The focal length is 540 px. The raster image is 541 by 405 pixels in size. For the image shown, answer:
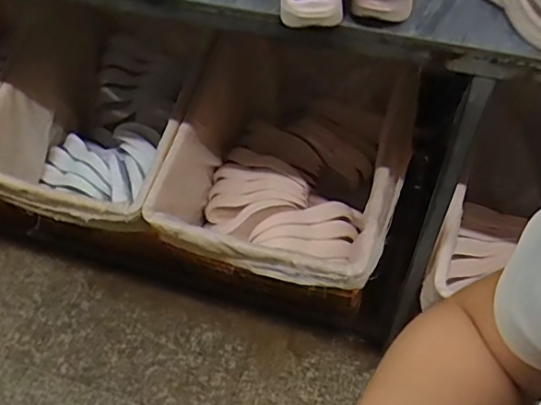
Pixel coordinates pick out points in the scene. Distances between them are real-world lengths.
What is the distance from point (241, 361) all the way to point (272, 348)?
9.0cm

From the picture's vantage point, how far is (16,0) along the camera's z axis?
1491mm

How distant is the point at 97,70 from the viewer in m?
1.634

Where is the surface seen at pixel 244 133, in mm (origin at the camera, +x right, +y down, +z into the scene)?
(-75, -203, 1576)

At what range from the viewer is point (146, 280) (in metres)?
1.609

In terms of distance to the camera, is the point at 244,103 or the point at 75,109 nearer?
the point at 244,103

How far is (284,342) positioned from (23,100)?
0.919 m

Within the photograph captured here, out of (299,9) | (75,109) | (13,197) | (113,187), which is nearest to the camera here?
(299,9)

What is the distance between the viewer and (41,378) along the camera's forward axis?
142.0 cm

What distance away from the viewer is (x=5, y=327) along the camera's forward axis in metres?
1.516

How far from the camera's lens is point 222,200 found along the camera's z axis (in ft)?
4.556

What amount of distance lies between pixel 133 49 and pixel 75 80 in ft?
0.648

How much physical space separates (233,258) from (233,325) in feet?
1.514

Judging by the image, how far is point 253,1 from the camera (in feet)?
2.596

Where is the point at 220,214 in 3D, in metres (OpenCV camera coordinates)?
(-0.127, 0.029, 1.377)

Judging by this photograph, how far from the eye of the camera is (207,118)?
157.3 centimetres

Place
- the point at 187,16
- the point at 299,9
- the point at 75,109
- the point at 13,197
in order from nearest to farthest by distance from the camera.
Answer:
the point at 299,9 < the point at 187,16 < the point at 13,197 < the point at 75,109

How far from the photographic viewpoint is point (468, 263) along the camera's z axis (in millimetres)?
1300

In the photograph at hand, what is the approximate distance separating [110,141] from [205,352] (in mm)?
692

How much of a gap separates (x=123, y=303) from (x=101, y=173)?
0.385 metres

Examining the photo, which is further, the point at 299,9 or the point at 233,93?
the point at 233,93

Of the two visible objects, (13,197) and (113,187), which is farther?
(113,187)

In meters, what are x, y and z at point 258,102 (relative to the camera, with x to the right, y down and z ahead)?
(-0.032, -0.268, 1.446)
